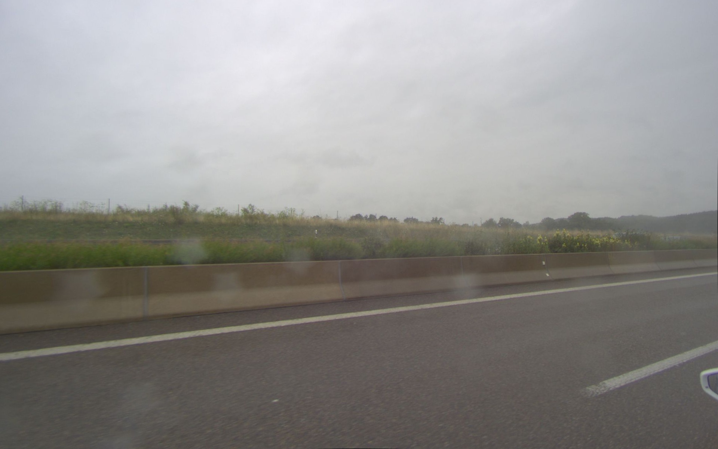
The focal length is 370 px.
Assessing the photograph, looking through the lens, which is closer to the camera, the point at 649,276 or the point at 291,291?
the point at 291,291

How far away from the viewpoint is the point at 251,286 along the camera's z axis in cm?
681

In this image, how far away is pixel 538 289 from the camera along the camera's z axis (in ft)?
31.3

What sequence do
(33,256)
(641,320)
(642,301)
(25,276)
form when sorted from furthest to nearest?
(642,301) → (641,320) → (33,256) → (25,276)

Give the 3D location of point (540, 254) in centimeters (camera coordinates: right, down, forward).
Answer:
(546, 81, 1126)

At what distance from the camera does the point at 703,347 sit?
4.96m

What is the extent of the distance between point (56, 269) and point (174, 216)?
2258cm

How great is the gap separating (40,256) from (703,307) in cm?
1191

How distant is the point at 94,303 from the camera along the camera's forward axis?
560cm

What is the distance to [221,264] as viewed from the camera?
6793 mm

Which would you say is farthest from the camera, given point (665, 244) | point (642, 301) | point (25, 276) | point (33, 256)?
point (665, 244)

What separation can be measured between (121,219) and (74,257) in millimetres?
22464

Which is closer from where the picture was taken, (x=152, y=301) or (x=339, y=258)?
(x=152, y=301)

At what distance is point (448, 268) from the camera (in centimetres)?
928

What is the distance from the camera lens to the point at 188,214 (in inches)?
1135

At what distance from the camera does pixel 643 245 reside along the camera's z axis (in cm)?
1538

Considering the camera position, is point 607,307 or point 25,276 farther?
point 607,307

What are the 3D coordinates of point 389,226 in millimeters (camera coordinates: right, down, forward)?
(2634, -27, 35378)

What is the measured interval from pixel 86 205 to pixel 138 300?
27.7m

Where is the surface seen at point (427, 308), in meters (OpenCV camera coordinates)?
(1.29, 1.51, 7.17)

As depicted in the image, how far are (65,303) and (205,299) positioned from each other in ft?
6.27

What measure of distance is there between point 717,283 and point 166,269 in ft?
48.2

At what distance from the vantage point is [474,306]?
7.37 metres
